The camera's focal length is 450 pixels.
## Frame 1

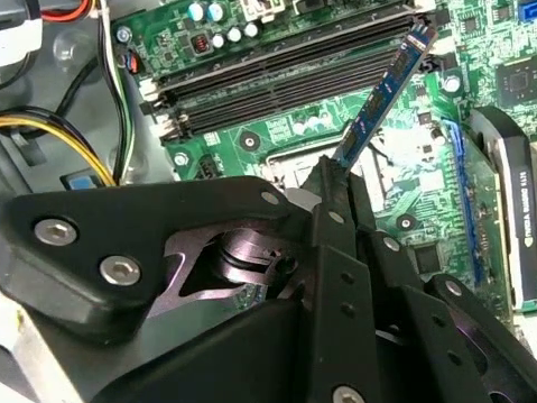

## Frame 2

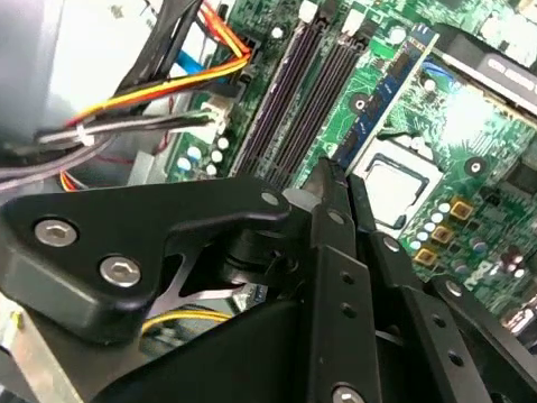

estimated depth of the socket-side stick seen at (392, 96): 164 millimeters
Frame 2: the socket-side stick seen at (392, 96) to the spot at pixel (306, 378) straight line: 125 millimeters
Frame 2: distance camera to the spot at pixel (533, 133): 230 millimeters
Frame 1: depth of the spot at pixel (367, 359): 73 millimeters
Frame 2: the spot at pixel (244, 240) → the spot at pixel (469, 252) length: 204 millimeters
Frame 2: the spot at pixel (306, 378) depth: 66 millimeters
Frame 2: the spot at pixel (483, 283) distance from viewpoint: 276 millimeters
